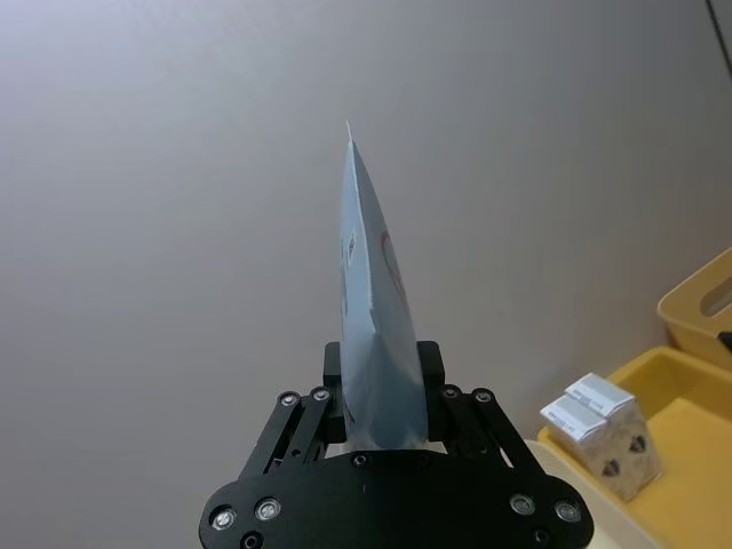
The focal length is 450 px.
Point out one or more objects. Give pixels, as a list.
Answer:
- blue tube (372, 287)
- held tube (372, 332)

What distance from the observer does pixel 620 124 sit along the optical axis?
0.449 metres

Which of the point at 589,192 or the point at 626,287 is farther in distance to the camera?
the point at 626,287

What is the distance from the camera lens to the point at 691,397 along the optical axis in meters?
0.491

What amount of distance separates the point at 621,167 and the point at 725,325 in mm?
228

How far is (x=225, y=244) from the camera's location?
398 millimetres

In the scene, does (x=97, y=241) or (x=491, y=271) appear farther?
(x=491, y=271)

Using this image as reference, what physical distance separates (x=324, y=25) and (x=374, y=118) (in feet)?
0.283

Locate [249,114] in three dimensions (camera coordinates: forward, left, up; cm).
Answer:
(38.1, 9.8, 13.7)

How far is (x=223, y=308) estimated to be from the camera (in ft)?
1.343

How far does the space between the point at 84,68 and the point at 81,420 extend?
0.302 m

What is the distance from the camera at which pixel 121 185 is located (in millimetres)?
373

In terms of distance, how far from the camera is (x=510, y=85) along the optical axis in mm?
419

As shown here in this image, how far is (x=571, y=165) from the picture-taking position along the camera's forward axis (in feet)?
1.470

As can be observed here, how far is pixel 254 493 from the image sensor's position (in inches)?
4.77

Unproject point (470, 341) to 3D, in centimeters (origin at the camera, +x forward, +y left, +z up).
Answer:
(46.6, -10.9, -6.7)

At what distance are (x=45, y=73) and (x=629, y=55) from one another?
1.703 ft

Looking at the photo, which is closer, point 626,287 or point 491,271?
point 491,271
